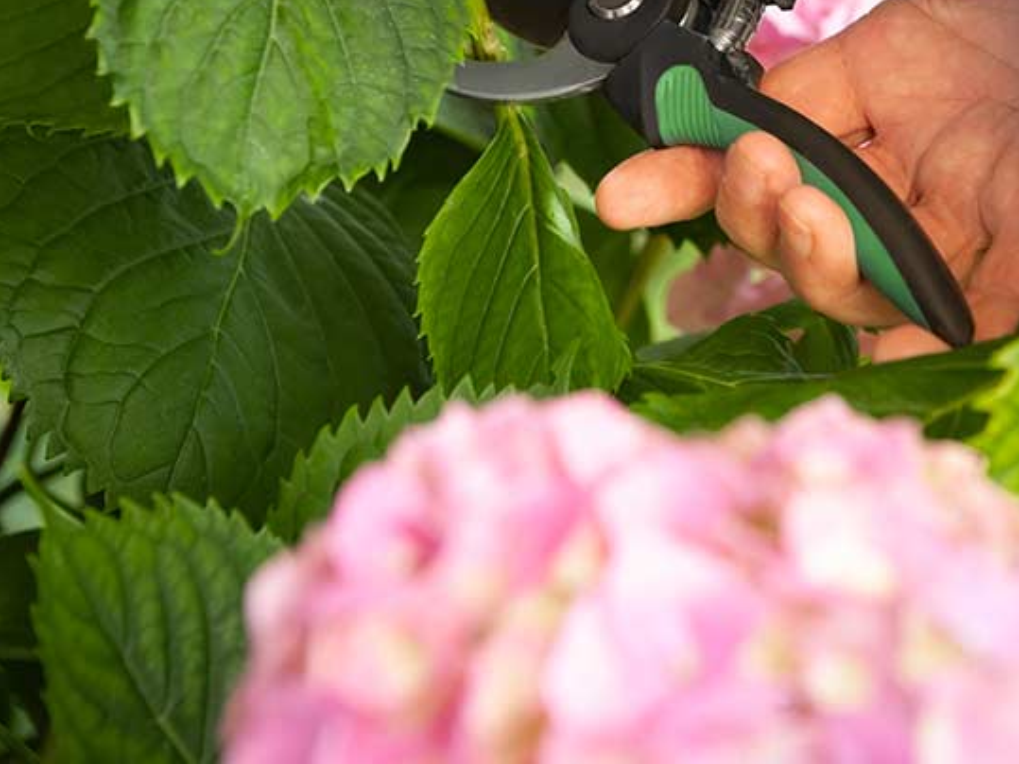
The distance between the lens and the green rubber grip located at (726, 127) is 89.1 cm.
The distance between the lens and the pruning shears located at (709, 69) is 89.5 cm.
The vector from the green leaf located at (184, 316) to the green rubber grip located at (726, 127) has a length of 15.8 cm.
